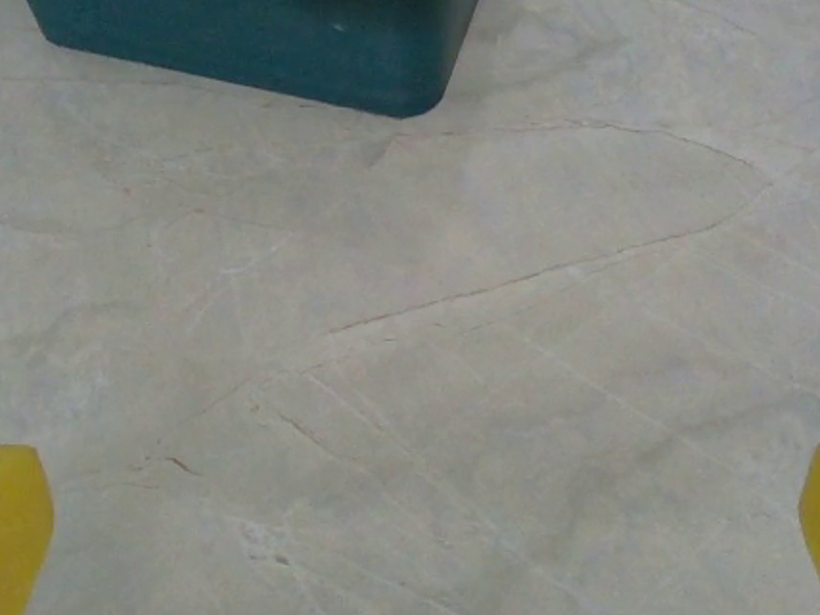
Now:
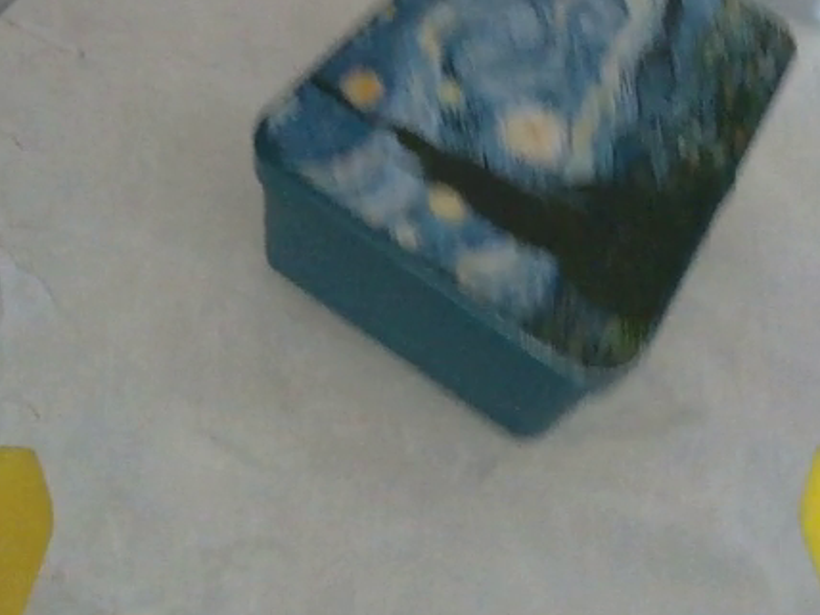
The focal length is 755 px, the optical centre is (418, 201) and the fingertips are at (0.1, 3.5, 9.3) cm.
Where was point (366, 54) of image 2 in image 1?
out of view
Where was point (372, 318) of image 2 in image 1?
[186, 46]
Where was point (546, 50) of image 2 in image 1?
out of view
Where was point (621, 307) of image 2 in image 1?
out of view
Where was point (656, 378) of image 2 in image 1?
[551, 23]
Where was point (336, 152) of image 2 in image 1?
out of view
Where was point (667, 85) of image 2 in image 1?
out of view
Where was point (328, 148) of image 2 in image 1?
out of view
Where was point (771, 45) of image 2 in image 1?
out of view
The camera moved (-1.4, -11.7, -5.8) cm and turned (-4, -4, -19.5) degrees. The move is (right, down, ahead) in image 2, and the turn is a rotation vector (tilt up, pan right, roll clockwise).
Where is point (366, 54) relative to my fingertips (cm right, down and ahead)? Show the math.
Match in image 1: out of view, so can't triangulate
Estimated depth ≈ 24.0 cm
Right of the camera = (x − centre x) × depth / focal length = (366 − 418) × 24.0 / 755 = -1.7 cm
Down from the camera = (y − centre y) × depth / focal length = (54 − 201) × 24.0 / 755 = -4.7 cm
Offset = (right, down, depth) − fingertips = (-1.7, -4.7, 24.0) − (0.1, 3.5, 9.3) = (-1.8, -8.2, 14.7) cm
Between the fingers? no
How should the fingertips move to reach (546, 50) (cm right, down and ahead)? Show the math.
Match in image 1: out of view, so can't triangulate
Estimated depth ≈ 25.4 cm
Right of the camera = (x − centre x) × depth / focal length = (546 − 418) × 25.4 / 755 = 4.3 cm
Down from the camera = (y − centre y) × depth / focal length = (50 − 201) × 25.4 / 755 = -5.1 cm
Offset = (right, down, depth) − fingertips = (4.3, -5.1, 25.4) − (0.1, 3.5, 9.3) = (4.2, -8.6, 16.1) cm
Between the fingers? no
